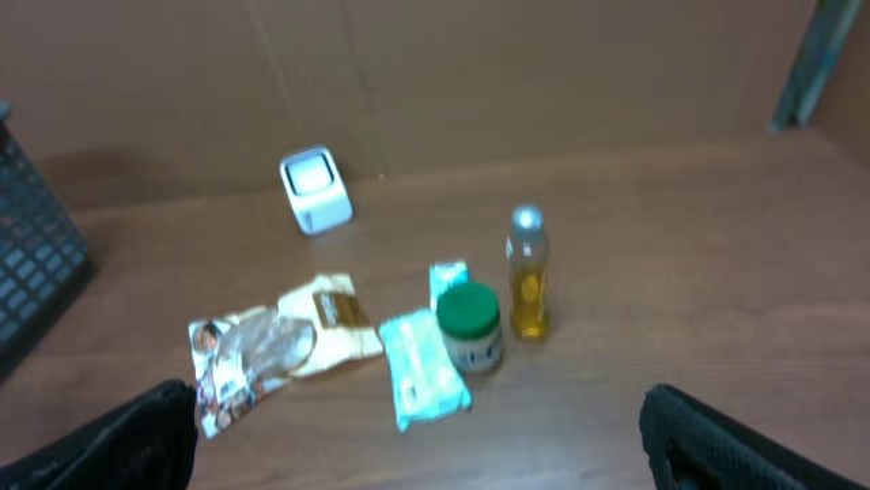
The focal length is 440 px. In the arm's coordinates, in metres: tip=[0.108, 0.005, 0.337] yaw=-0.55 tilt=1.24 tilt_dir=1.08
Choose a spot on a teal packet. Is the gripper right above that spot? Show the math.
Teal packet: pixel (430, 392)
Where the gripper would land: below the image
Error right in the image: about -0.059 m
Error up in the image: about 0.182 m
Image right, in the arm's axes = (cos(yaw), sin(yaw)) = (cos(-0.55), sin(-0.55)) = (0.853, -0.523)
Image up, in the arm's axes = (-sin(yaw), cos(yaw)) = (0.523, 0.853)
Move = error right * image right + error up * image up = -0.059 * (0.853, -0.523) + 0.182 * (0.523, 0.853) = (0.045, 0.186) m
Target = tip + move = (0.108, 0.005) + (0.045, 0.186) = (0.153, 0.191) m
Length of the move = sqrt(0.045^2 + 0.186^2) = 0.191 m
Lined up (within 0.02 m)? 0.191 >= 0.02, so no
